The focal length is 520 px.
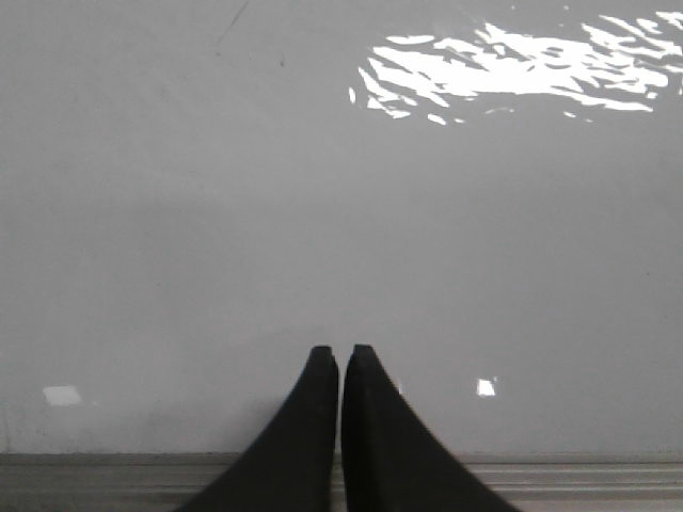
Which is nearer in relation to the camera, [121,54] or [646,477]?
[646,477]

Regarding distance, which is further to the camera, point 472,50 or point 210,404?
point 472,50

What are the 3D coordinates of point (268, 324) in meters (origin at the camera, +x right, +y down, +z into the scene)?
(-0.021, 0.027, 0.151)

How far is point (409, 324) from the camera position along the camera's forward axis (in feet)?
0.500

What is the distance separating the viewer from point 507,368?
15.0 cm

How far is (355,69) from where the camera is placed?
165 millimetres

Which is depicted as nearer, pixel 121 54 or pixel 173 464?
pixel 173 464

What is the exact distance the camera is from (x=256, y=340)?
15.0 centimetres

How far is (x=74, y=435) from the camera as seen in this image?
0.465 ft

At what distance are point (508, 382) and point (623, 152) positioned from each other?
0.080 metres

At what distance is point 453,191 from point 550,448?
77 mm

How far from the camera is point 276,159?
160 millimetres

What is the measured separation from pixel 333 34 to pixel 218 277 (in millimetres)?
84

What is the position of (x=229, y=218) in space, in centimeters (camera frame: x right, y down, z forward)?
(-3.4, -0.4, 15.6)

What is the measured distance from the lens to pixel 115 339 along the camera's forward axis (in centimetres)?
14.9

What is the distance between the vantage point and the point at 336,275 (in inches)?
6.08

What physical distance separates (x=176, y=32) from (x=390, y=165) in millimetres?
79

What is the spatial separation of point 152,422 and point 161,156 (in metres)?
0.076

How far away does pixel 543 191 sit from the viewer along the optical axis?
0.528 ft

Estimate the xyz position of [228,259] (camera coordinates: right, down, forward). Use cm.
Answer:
(-3.3, 0.8, 15.4)

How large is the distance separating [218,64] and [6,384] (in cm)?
11.0
